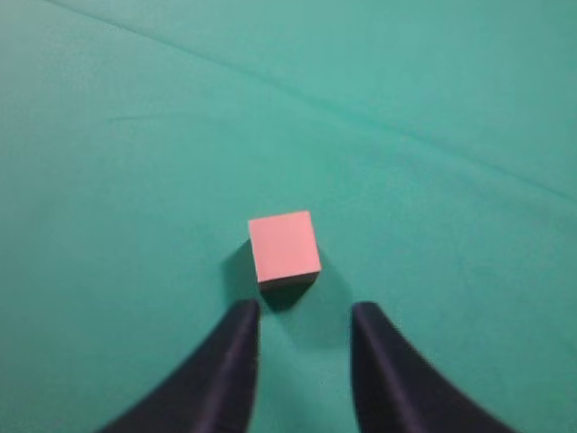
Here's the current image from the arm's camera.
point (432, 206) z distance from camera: 28 centimetres
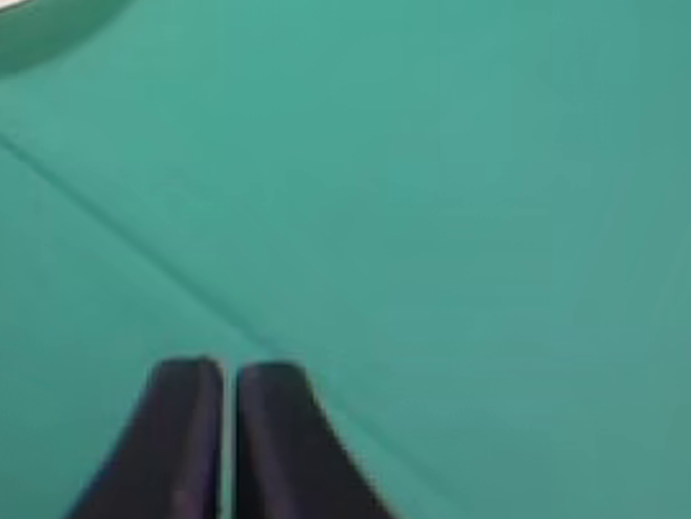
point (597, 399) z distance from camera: 48 centimetres
